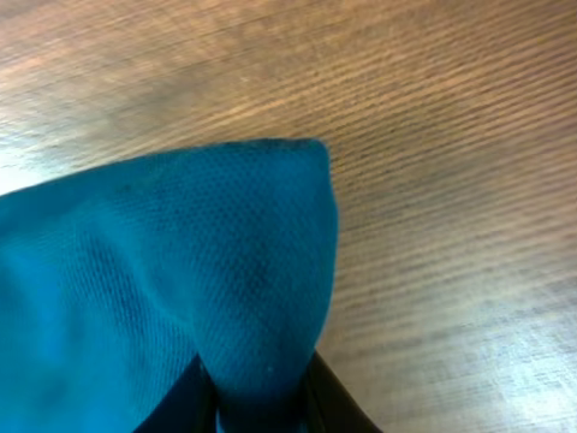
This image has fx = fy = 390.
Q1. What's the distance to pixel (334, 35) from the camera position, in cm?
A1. Around 12.3 cm.

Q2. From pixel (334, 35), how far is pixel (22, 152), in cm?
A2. Around 11.3 cm.

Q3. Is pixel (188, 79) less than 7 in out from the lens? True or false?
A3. True.

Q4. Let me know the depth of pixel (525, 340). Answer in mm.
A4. Around 137 mm.

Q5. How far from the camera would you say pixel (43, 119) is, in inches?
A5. Around 5.1 in.

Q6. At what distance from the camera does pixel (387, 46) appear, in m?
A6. Around 0.123 m.

